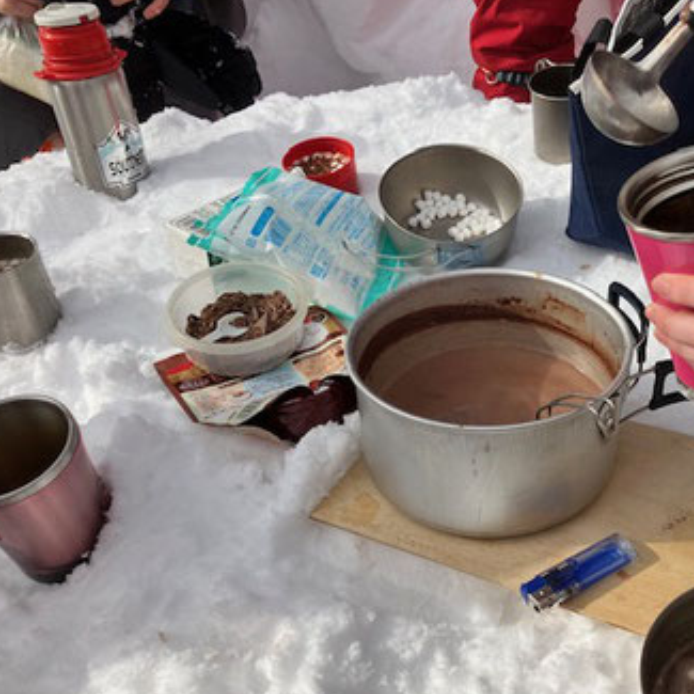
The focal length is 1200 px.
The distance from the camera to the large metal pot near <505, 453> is 0.701 meters.
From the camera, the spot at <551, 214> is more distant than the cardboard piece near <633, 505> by 0.328 meters.
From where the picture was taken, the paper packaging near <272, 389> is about 0.848 meters away.
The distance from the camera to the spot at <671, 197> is 0.636 meters.
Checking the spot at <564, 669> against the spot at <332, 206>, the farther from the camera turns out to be the spot at <332, 206>.
